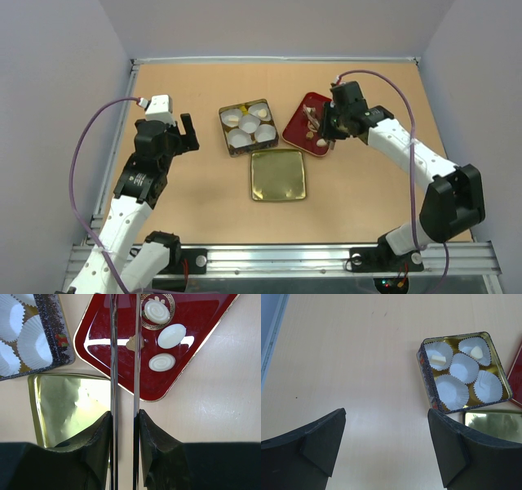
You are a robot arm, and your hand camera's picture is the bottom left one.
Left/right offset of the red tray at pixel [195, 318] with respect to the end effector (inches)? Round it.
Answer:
Right by 4in.
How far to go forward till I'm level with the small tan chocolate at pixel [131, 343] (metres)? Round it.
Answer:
0.13m.
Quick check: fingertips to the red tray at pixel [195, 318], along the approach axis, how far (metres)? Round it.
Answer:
0.14m.
